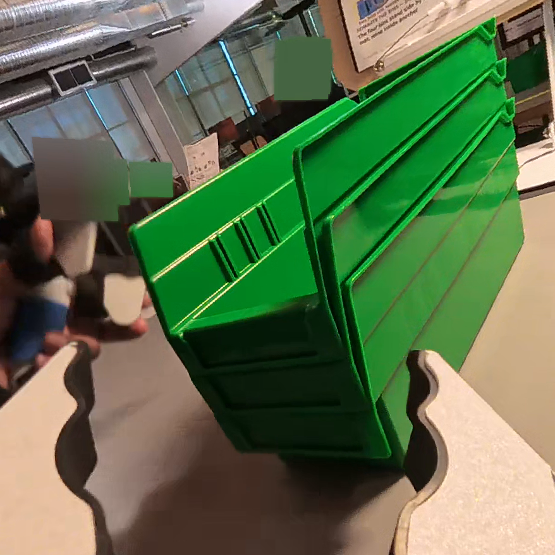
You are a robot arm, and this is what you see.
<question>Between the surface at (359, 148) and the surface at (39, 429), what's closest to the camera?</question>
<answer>The surface at (39, 429).</answer>
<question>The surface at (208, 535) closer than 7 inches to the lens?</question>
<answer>No.</answer>
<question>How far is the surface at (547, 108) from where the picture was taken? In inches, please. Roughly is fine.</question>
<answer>64 inches.</answer>
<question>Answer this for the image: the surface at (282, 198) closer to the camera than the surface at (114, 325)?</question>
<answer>Yes.</answer>
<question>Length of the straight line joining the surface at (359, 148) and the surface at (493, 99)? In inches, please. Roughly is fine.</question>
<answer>8 inches.</answer>
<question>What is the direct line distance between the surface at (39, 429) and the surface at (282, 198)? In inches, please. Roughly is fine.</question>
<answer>10 inches.</answer>
